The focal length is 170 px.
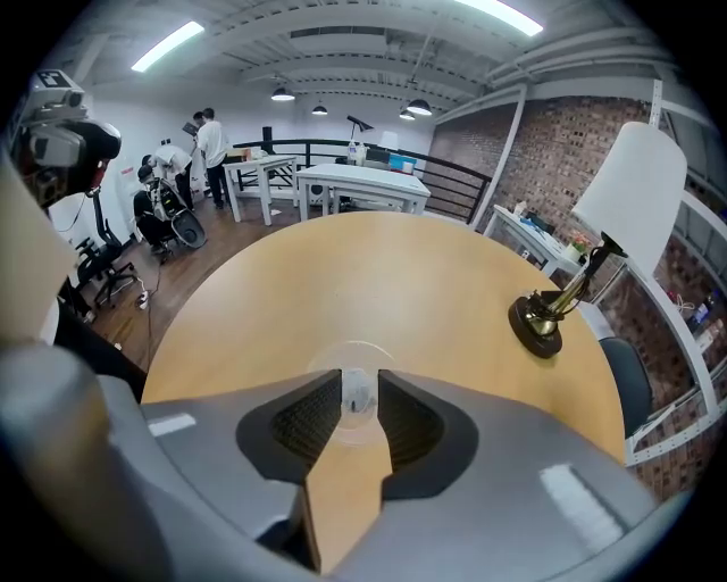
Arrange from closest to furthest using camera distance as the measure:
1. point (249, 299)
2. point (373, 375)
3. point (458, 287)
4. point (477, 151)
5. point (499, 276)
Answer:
point (373, 375), point (249, 299), point (458, 287), point (499, 276), point (477, 151)

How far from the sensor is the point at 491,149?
6.406ft

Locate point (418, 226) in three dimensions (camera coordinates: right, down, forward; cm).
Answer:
(16.6, -19.1, 48.5)

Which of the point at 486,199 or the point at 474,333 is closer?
the point at 474,333

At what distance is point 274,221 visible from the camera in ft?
6.60

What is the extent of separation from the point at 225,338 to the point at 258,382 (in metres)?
0.08

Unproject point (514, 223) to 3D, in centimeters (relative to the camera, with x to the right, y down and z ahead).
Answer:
(110.8, -49.1, 97.4)

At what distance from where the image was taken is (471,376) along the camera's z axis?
0.601 feet

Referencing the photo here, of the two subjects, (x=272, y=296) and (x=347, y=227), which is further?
(x=347, y=227)

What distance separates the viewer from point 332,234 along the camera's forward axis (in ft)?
1.26

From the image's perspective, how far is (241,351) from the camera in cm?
17.2

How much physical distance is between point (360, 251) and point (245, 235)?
2.00 metres

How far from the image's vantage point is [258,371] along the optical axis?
0.16 m

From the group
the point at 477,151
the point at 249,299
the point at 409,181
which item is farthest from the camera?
the point at 477,151

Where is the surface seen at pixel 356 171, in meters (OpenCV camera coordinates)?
(-0.049, -0.832, 1.058)

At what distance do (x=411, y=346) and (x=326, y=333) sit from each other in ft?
0.36

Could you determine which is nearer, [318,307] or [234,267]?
[318,307]

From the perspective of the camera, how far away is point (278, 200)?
8.397 ft

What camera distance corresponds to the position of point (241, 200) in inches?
99.82

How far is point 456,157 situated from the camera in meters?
3.12

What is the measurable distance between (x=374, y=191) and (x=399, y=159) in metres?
0.77

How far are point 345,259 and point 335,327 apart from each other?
0.15 m

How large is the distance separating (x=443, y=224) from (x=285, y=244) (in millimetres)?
499
